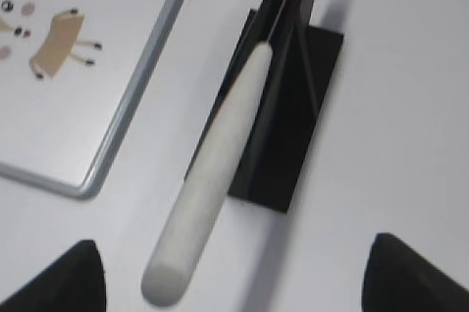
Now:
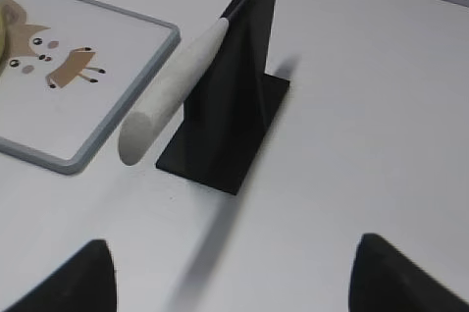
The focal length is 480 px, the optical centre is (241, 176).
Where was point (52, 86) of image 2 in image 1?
[39, 76]
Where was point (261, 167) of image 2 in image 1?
[312, 170]
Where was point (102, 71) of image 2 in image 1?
[98, 45]
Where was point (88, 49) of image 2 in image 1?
[75, 12]
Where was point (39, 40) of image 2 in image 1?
[9, 4]
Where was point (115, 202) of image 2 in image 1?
[142, 237]
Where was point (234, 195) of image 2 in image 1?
[285, 213]
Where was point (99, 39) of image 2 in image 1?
out of view
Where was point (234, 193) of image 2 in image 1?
[285, 210]
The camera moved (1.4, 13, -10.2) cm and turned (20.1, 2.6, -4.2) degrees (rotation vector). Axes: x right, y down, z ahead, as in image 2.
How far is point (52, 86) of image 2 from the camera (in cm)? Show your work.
Match in image 1: (39, 76)
Lens distortion: small
With the camera's turn undone = (39, 76) rotated by (-20.1, -2.6, 4.2) degrees = (18, 230)
Shift in y = 230 - 86 = 144 px
Pixels from centre = 230 - 176 = 54 px
Depth = (focal length × move down - pixels from centre × move ahead) / shift = (480 × 13 - 54 × (-10.2)) / 144 = (6240 - (-550.8)) / 144 = 6790.8 / 144 = 47.2 cm
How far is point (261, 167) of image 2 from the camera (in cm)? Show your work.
Match in image 1: (312, 170)
Lens distortion: small
With the camera's turn undone = (312, 170) rotated by (-20.1, -2.6, 4.2) degrees = (287, 349)
Shift in y = 349 - 167 = 182 px
Pixels from centre = 349 - 176 = 173 px
Depth = (focal length × move down - pixels from centre × move ahead) / shift = (480 × 13 - 173 × (-10.2)) / 182 = (6240 - (-1764.6)) / 182 = 8004.6 / 182 = 44.0 cm
